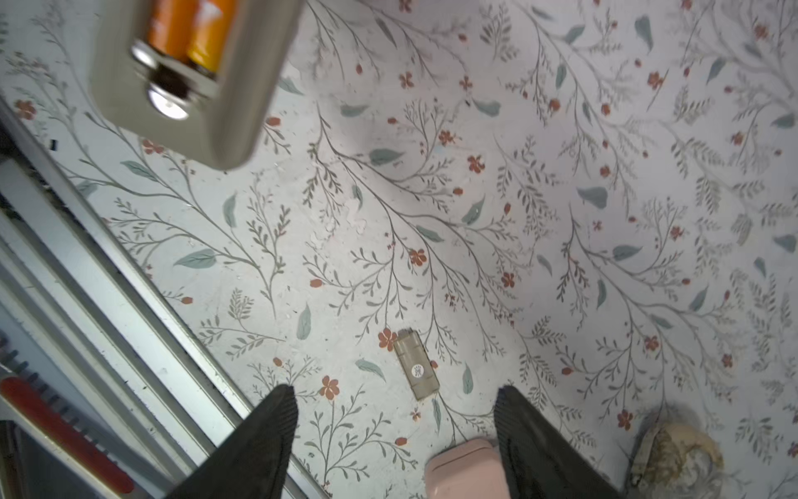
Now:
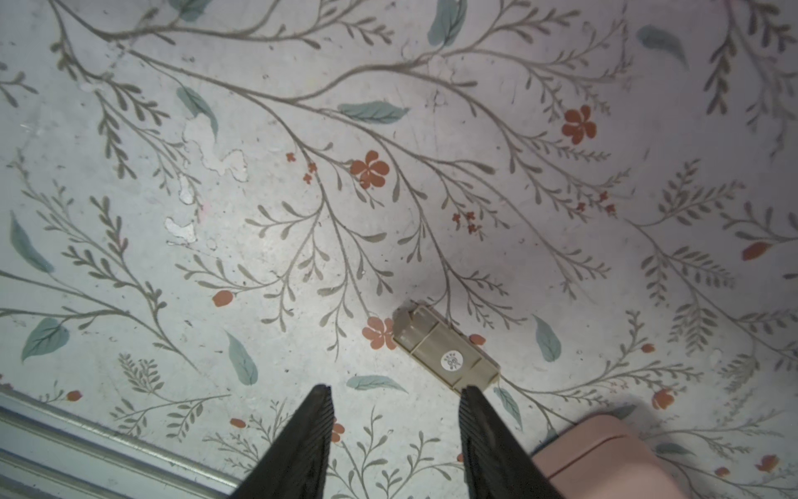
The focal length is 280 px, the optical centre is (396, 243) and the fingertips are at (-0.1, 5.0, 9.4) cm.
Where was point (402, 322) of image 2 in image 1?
[400, 337]
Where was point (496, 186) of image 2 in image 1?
[468, 289]
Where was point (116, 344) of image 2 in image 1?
[238, 281]
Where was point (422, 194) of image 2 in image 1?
[436, 278]
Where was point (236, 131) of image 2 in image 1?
[368, 212]
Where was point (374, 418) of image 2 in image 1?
[360, 392]
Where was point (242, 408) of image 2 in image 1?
[286, 353]
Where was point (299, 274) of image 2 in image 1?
[362, 288]
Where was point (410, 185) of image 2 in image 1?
[432, 271]
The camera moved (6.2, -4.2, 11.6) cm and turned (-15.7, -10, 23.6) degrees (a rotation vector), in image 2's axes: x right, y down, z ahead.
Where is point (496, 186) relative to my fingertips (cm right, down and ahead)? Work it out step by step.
In image 1: (468, 289)
Lens distortion: small
Without the rotation = (468, 289) rotated by (15.7, 10, -23.6) degrees = (520, 168)
Shift in x = 520 − 496 = 24 px
Pixels from centre = 520 − 396 = 124 px
Depth = (focal length × move right − pixels from centre × move ahead) ÷ shift = (280 × 6.2 − 124 × 11.6) ÷ 24 = (1736 − 1438.4) ÷ 24 = 297.6 ÷ 24 = 12.4 cm
Right of the camera = (x − centre x) × depth ÷ focal length = (496 − 396) × 12.4 ÷ 280 = 4.4 cm
Down from the camera = (y − centre y) × depth ÷ focal length = (186 − 243) × 12.4 ÷ 280 = -2.5 cm
Offset = (right, down, depth) − fingertips = (4.4, -2.5, 12.4) − (-0.1, 5.0, 9.4) = (4.5, -7.5, 3.0) cm
Is that point where the fingertips would close? no
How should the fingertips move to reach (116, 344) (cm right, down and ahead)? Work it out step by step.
In image 1: (238, 281)
Lens distortion: small
Without the rotation = (238, 281) rotated by (15.7, 10, -23.6) degrees = (310, 251)
Shift in x = 310 − 116 = 194 px
Pixels from centre = 310 − 396 = -86 px
Depth = (focal length × move right − pixels from centre × move ahead) ÷ shift = (280 × 6.2 − (-86) × 11.6) ÷ 194 = (1736 − (-997.6)) ÷ 194 = 2733.6 ÷ 194 = 14.1 cm
Right of the camera ≈ -14.2 cm
Down from the camera ≈ 4.8 cm
Offset = (right, down, depth) − fingertips = (-14.2, 4.8, 14.1) − (-0.1, 5.0, 9.4) = (-14.1, -0.2, 4.7) cm
Is that point where the fingertips would close? no
